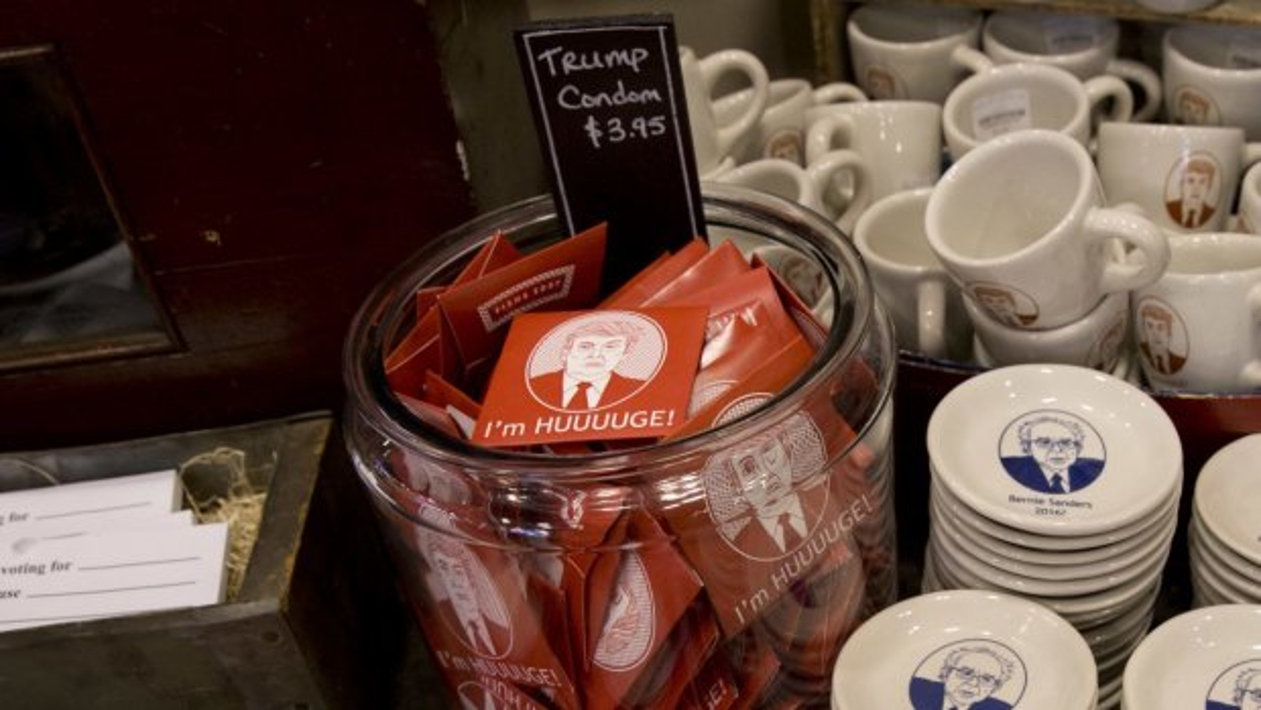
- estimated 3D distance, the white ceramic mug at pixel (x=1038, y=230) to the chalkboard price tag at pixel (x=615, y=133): 200 millimetres
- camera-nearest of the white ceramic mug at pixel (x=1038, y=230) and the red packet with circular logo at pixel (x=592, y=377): The red packet with circular logo
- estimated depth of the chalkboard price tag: 768 millimetres
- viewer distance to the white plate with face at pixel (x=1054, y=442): 785 millimetres
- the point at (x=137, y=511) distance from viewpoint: 868 millimetres
